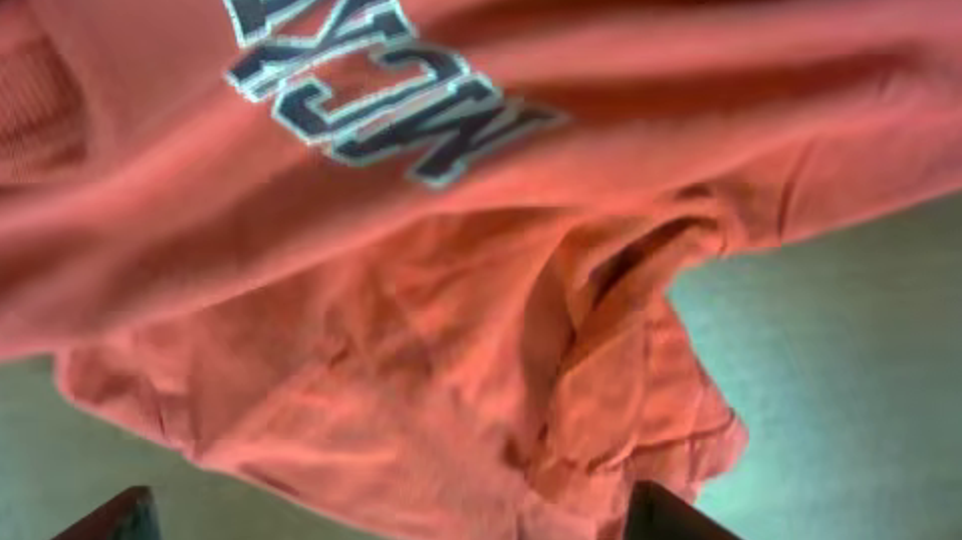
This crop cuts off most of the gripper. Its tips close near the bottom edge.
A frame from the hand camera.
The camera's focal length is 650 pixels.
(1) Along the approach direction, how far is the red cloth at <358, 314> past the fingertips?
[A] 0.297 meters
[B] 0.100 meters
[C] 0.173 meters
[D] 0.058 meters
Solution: [B] 0.100 meters
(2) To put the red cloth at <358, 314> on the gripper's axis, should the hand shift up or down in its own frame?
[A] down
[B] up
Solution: [A] down
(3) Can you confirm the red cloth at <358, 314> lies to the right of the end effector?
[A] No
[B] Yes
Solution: [A] No
